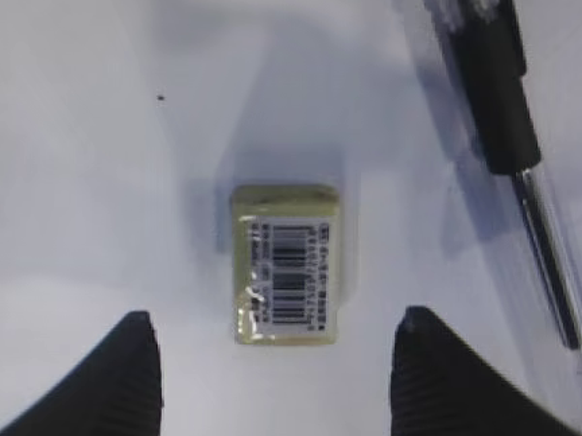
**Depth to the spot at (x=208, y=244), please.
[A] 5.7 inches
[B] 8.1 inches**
A

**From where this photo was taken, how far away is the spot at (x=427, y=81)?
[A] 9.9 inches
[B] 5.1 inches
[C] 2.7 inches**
B

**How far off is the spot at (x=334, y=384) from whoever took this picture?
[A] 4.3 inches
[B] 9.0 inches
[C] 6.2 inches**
C

